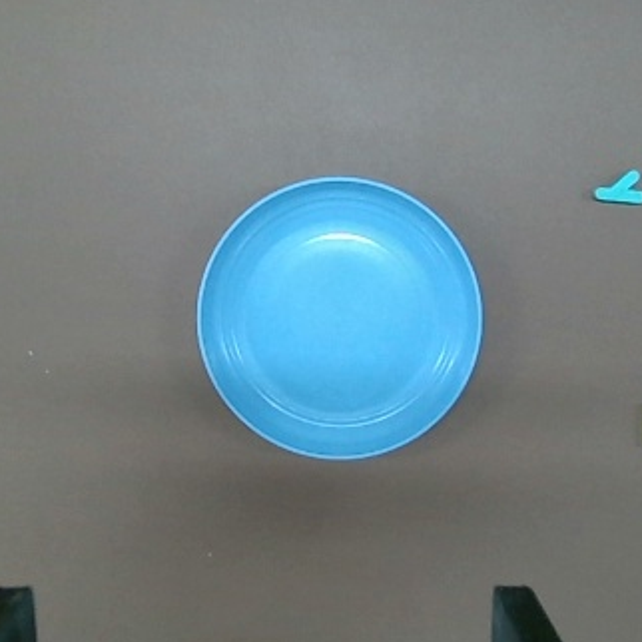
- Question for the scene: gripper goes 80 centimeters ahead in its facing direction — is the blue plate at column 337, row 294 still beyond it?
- nope
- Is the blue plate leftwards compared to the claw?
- nope
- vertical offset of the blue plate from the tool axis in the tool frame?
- up by 4 centimeters
